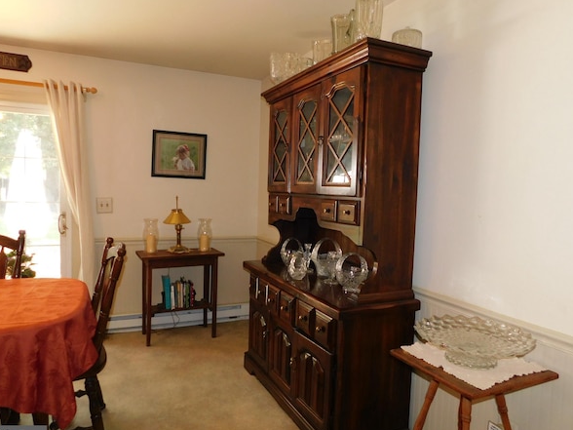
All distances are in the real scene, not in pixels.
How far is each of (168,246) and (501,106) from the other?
118 inches

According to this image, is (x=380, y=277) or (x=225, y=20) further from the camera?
(x=225, y=20)

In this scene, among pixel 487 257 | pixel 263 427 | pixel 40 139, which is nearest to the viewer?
pixel 487 257

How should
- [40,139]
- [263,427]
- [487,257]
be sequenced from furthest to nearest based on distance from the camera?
[40,139]
[263,427]
[487,257]

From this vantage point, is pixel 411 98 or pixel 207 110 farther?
pixel 207 110

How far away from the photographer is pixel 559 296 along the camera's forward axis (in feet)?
4.94

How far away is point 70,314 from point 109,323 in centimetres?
206

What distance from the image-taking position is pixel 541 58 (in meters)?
1.56

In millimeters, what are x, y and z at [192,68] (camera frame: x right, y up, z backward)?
(-860, 1336, -3753)

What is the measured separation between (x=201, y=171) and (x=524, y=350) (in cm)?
309

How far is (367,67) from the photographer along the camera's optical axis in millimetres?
1832

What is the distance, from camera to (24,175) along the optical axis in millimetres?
3350

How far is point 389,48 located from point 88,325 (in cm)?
189

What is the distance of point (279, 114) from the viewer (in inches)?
105

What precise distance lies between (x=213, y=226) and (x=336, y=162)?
7.44 ft

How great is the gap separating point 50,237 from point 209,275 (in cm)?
139

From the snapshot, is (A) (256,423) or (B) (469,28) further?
(A) (256,423)

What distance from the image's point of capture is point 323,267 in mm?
2423

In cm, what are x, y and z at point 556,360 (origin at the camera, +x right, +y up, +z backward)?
(99, -53, -151)

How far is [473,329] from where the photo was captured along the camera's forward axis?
5.53ft

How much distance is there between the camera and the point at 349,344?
1895mm

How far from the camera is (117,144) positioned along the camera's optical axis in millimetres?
3597

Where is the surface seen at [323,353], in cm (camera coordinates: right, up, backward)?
(18, -67, -199)
